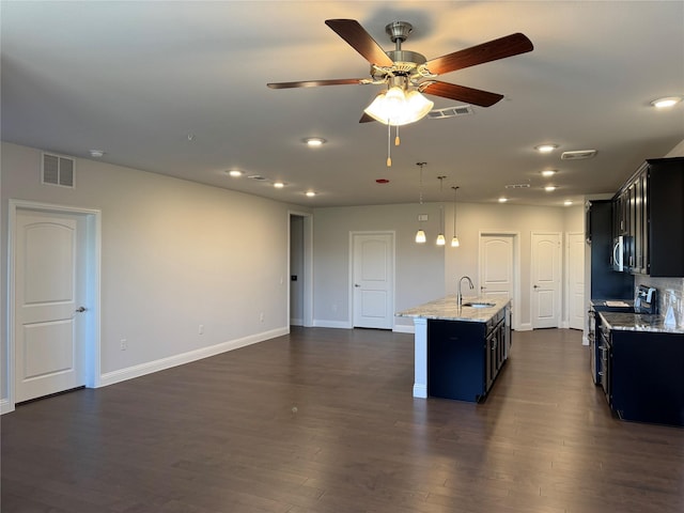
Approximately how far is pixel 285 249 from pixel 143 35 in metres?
6.76

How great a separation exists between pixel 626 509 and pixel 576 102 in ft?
8.59

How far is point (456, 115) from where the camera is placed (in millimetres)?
3625

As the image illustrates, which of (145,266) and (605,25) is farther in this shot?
(145,266)

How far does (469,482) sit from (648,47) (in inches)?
108

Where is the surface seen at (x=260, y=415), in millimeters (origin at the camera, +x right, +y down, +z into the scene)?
(-763, 1482, 4375)

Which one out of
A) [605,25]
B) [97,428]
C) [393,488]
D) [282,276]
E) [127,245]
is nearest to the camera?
[605,25]

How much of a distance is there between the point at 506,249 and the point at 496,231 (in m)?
0.49

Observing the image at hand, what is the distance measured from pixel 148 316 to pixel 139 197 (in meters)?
1.51

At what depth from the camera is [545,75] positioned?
9.27ft

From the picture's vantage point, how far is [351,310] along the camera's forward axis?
978cm

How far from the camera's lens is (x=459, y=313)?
5.03 meters

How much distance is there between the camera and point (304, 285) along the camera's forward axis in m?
10.1

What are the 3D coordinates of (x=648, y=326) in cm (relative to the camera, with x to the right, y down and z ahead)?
(270, 62, 414)

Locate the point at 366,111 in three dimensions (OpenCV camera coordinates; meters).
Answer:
(0.12, -0.70, 2.25)

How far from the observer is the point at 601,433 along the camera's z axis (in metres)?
3.92

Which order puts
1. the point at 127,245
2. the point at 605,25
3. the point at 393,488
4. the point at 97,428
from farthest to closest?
the point at 127,245, the point at 97,428, the point at 393,488, the point at 605,25

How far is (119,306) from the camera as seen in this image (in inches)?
219

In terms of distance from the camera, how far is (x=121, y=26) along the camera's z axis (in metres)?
2.24

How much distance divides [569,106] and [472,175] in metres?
2.86

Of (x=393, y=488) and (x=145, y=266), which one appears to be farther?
(x=145, y=266)

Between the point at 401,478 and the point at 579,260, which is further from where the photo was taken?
the point at 579,260

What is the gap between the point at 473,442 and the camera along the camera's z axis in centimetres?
371
